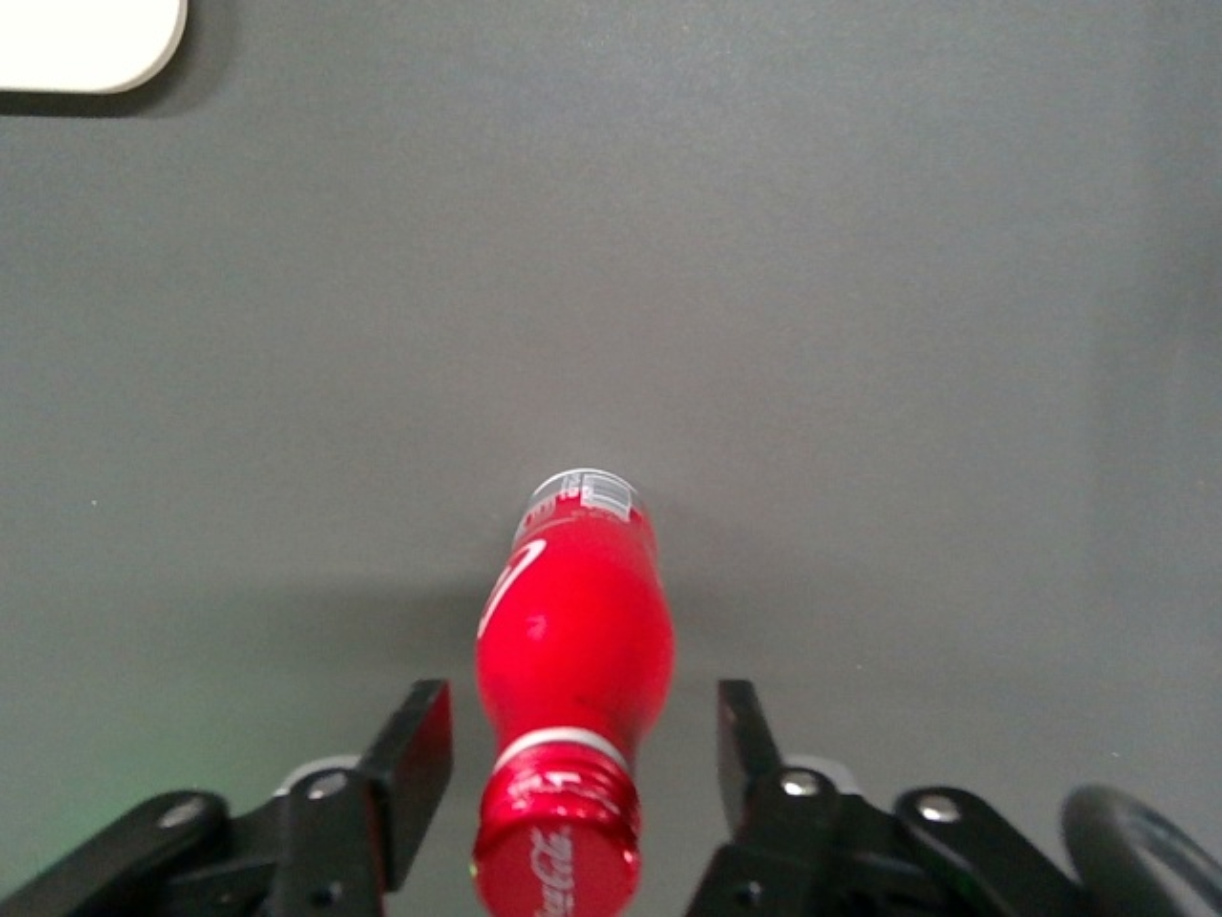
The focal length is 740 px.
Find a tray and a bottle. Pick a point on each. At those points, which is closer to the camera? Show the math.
Tray: pixel (79, 41), depth ~ 24.7 cm
Bottle: pixel (573, 621), depth ~ 15.8 cm
Depths: 15.8 < 24.7
Answer: bottle
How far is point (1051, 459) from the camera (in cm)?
29.8
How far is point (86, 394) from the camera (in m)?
0.274
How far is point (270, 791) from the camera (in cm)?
31.2
